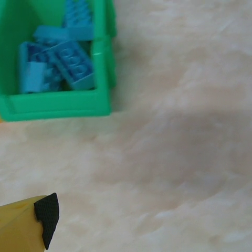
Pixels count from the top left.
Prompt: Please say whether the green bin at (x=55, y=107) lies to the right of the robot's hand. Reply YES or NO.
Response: NO.

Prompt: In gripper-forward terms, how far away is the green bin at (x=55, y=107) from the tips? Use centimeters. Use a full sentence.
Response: Measured along the approach axis, the fingertips are short of the green bin at (x=55, y=107) by 13.5 cm.

